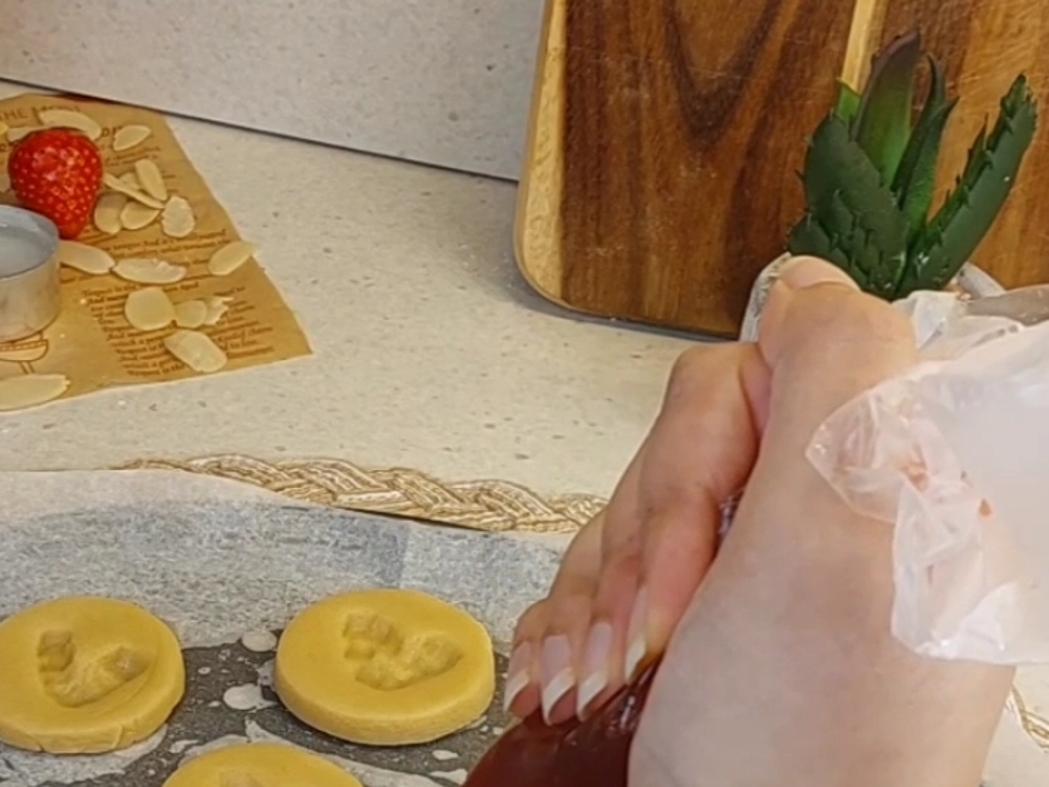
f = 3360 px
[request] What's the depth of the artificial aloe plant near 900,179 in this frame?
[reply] About 29.5 inches.
